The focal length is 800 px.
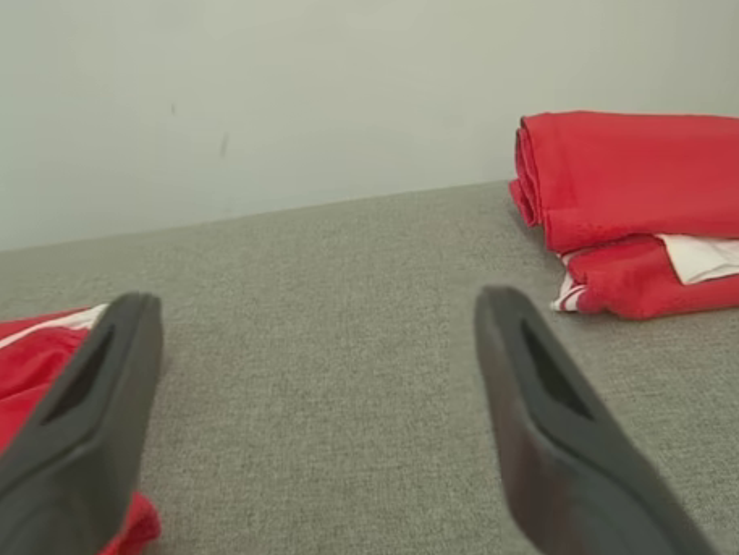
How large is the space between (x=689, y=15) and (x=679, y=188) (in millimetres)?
287

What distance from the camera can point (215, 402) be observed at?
0.296 m

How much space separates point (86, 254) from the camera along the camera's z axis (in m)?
0.438

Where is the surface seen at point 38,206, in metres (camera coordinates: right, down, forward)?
(-0.262, -0.057, 0.624)

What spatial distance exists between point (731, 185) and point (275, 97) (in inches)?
13.70

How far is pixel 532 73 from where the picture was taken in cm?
59.2

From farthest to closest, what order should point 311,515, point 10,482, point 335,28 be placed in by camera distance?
point 335,28
point 311,515
point 10,482

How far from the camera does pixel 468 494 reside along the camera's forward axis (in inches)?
9.58

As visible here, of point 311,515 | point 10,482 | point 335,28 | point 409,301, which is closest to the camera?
point 10,482

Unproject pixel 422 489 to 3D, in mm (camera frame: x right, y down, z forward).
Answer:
(17, 66, 247)

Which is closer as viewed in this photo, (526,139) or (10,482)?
(10,482)

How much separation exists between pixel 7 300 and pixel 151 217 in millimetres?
247

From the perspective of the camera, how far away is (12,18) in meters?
0.562

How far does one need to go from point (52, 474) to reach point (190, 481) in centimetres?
19.2

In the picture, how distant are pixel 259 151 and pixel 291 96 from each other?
49 millimetres

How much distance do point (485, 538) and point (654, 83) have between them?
1.515 feet

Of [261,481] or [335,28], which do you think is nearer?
[261,481]

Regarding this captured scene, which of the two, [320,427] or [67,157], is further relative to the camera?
[67,157]

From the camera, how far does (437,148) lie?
614mm

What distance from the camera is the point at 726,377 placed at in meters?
0.278

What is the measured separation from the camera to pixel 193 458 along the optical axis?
27.0 cm

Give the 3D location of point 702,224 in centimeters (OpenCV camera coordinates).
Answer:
(13.4, -2.2, 32.4)

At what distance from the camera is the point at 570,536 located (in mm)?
76
